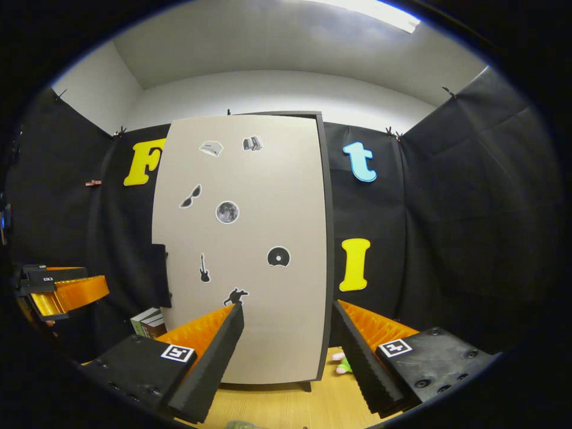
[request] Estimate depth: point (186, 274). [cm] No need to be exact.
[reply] Approximately 30 cm.
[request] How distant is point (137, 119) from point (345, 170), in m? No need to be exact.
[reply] Around 1.40 m.
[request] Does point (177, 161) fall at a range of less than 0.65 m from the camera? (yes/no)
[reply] Yes.
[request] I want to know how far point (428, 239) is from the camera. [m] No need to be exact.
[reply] I'd estimate 0.76 m.
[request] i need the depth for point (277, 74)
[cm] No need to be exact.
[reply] Roughly 116 cm from the viewpoint.
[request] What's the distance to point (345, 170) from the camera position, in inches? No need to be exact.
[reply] Looks like 36 in.
